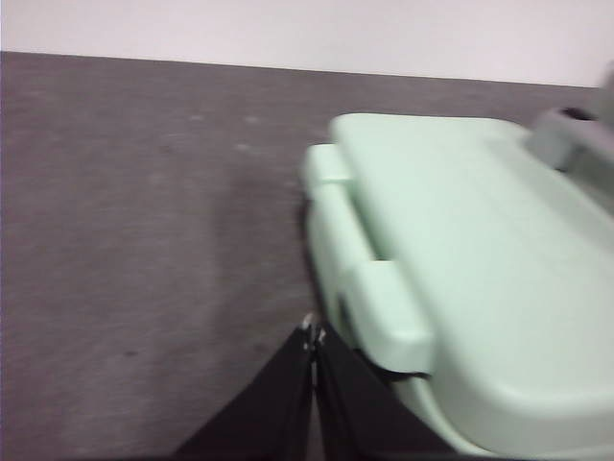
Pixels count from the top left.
The camera is separated from the spot at x=224, y=301 by 29.0 cm.
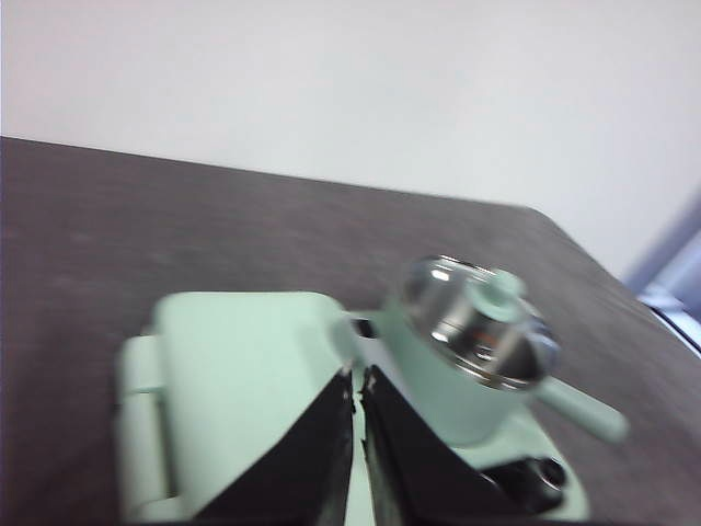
The camera is separated from the spot at x=290, y=30 by 68.0 cm.
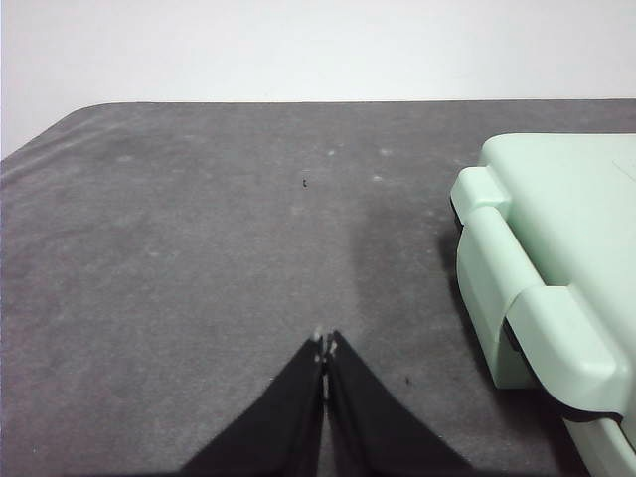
The camera is separated from the spot at x=246, y=108 by 66.6 cm.
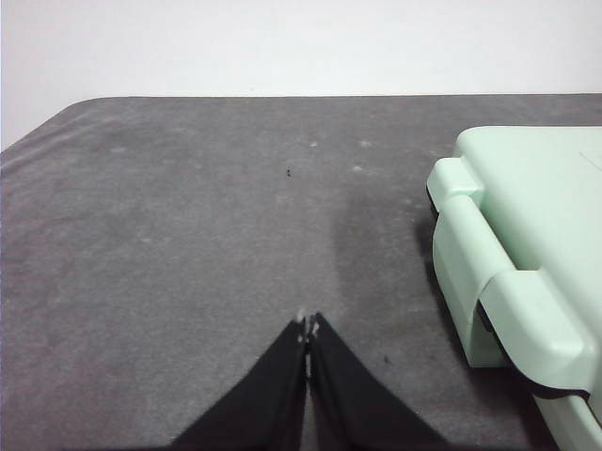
The camera is separated from the spot at x=491, y=199 by 25.7 cm.
